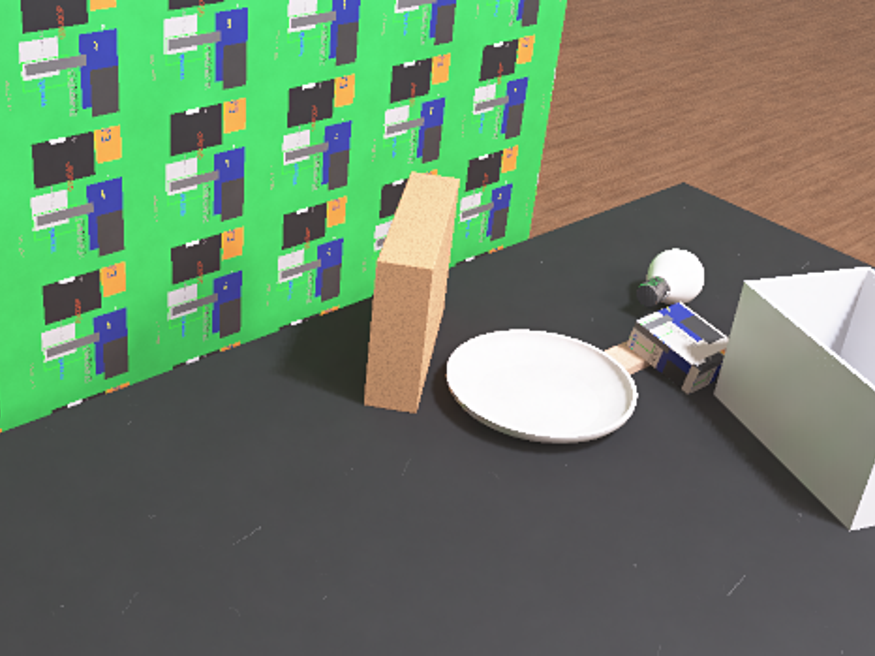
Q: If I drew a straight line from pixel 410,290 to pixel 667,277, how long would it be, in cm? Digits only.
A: 35.5
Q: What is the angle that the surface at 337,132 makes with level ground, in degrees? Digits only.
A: 90
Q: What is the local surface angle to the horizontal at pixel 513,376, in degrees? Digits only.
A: 0
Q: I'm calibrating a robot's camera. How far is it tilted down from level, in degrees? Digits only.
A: 31
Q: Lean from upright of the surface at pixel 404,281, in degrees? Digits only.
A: 0
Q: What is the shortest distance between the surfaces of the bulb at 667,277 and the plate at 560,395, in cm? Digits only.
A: 11.5
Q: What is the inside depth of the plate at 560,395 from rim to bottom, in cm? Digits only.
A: 2.0
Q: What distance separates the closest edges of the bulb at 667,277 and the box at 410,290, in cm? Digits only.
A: 19.6
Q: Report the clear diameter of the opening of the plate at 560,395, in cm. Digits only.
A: 16.5
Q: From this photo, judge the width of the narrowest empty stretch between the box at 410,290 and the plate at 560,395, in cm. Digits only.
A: 1.9
